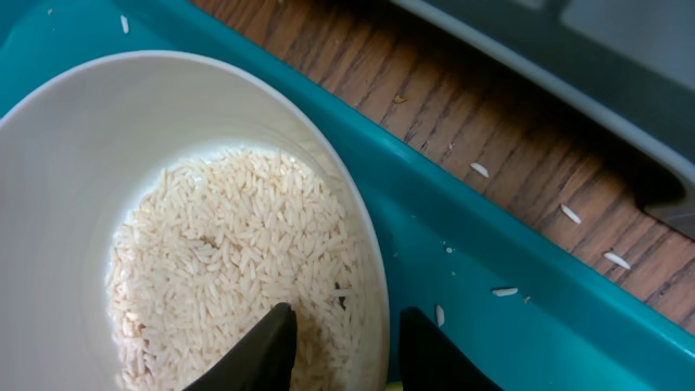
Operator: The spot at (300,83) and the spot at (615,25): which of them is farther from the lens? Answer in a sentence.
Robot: The spot at (300,83) is farther.
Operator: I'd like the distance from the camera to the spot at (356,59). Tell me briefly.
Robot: Approximately 4.7 inches.
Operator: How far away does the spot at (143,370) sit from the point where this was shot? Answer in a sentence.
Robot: Its depth is about 4.5 inches.
